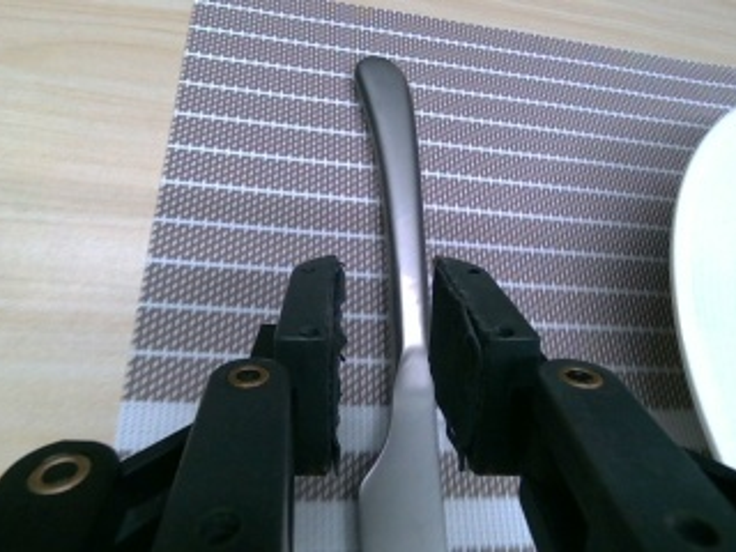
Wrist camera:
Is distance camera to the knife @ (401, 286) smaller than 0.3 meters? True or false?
True.
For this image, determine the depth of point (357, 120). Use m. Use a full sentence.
The estimated depth of point (357, 120) from the camera is 0.168 meters.
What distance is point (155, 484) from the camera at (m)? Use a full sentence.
Point (155, 484) is at a depth of 0.062 meters.
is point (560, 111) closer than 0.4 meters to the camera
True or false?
True.
